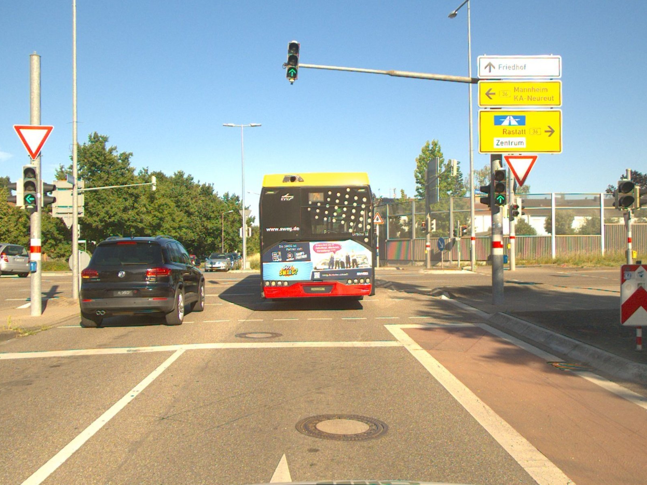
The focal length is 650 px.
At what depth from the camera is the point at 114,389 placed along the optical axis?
706 centimetres

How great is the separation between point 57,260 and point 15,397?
64.3 metres

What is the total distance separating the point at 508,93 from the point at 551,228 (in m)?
36.7

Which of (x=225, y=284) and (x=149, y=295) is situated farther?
(x=225, y=284)

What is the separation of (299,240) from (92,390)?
24.5 feet

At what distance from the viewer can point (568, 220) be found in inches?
2336

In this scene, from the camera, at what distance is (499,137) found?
15.5 m

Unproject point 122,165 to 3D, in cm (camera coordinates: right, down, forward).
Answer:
(-2112, -772, 6906)

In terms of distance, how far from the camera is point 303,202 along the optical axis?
1399 cm

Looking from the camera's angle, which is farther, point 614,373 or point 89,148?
point 89,148

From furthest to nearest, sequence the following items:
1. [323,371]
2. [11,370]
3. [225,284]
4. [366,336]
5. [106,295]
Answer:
[225,284]
[106,295]
[366,336]
[11,370]
[323,371]

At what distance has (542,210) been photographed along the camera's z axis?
49913 mm

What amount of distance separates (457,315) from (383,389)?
7.20 meters

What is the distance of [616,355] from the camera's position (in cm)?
821

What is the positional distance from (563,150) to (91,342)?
11.4m

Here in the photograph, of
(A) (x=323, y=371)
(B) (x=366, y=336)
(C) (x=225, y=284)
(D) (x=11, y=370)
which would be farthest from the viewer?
(C) (x=225, y=284)

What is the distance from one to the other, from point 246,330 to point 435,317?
417 cm

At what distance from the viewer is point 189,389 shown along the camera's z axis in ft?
22.5

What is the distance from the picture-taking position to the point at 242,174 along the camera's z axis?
40.9m

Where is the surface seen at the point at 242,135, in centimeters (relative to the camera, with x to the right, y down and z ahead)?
(-506, -636, 4071)

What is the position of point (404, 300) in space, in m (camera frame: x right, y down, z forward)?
(2.10, 1.45, 16.95)

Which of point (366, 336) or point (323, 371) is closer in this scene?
point (323, 371)

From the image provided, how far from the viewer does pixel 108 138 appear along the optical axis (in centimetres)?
6969
